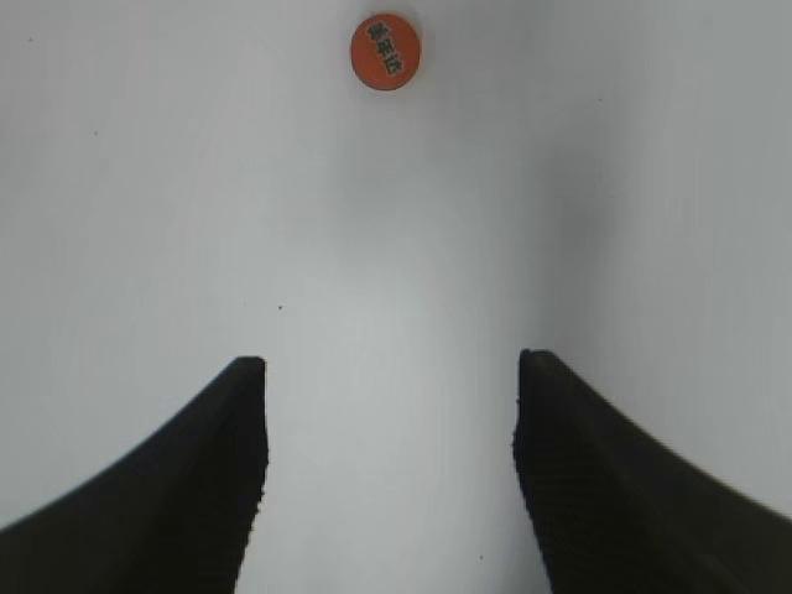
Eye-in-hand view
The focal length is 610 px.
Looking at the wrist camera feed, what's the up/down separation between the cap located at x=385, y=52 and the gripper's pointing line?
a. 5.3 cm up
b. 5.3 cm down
a. 5.3 cm up
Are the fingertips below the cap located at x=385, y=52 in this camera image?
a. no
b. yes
b. yes
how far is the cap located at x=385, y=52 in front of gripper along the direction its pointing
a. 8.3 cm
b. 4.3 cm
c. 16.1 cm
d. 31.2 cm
c. 16.1 cm
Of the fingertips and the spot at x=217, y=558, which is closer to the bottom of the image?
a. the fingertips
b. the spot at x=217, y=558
b. the spot at x=217, y=558
